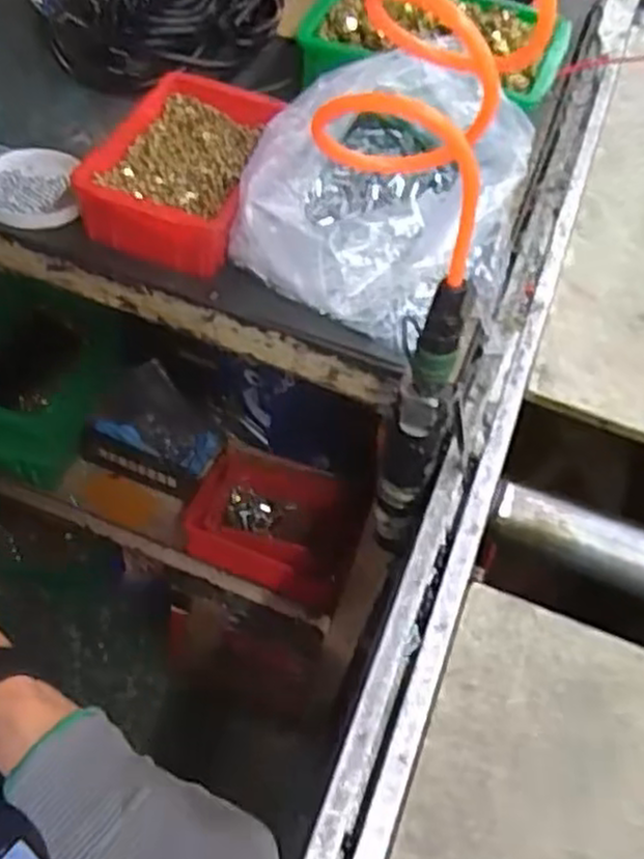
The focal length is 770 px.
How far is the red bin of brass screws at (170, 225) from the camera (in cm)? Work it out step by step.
Edges: (202, 76), (135, 258)
True span parallel to the image plane ≈ 17.5 cm
Span in the image = √((202 − 135)² + (258 − 76)²) = 194 px
Distance from the camera = focal length × true span ÷ span in the image = 770 × 17.5 ÷ 194 = 69.5 cm
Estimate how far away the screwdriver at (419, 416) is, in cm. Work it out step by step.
Edges: (463, 282), (382, 545)
True span parallel to the image plane ≈ 20.2 cm
Span in the image = √((463 − 382)² + (545 − 282)²) = 275 px
Distance from the camera = focal length × true span ÷ span in the image = 770 × 20.2 ÷ 275 = 56.6 cm
